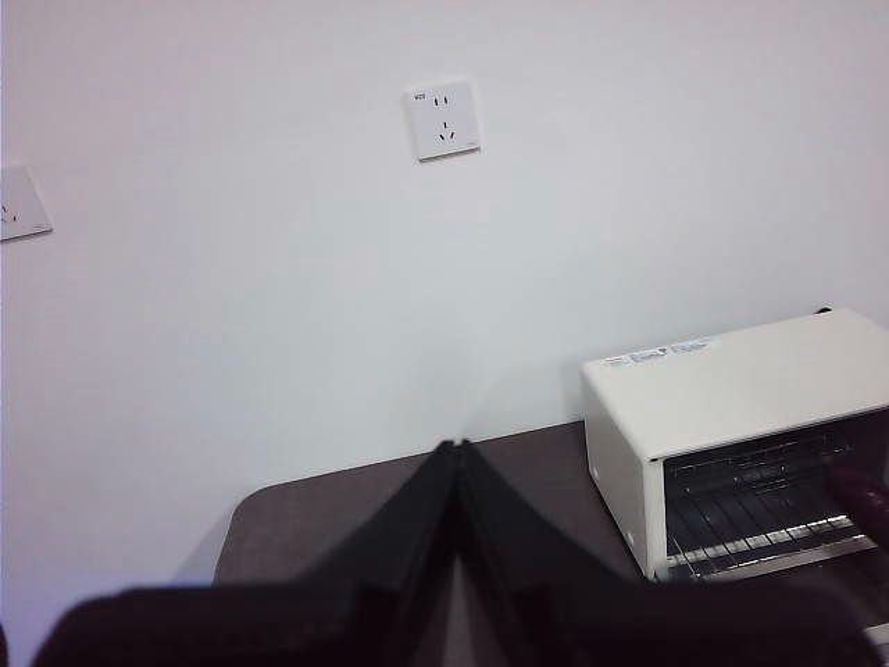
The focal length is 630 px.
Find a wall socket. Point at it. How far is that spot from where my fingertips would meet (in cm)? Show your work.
Where the fingertips would meet: pixel (460, 486), depth ≈ 12.3 cm
Wall socket: pixel (442, 110), depth ≈ 82.6 cm
Forward = object depth - fingertip depth = 82.6 - 12.3 = 70.3 cm
Right of the fingertips ≈ -1.7 cm
Down from the fingertips ≈ -32.3 cm
Total distance = √(forward² + right² + down²) = √(70.3² + (-1.7)² + (-32.3)²) = 77.4 cm
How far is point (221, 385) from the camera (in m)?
0.944
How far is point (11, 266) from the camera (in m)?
0.836
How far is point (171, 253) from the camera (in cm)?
85.8
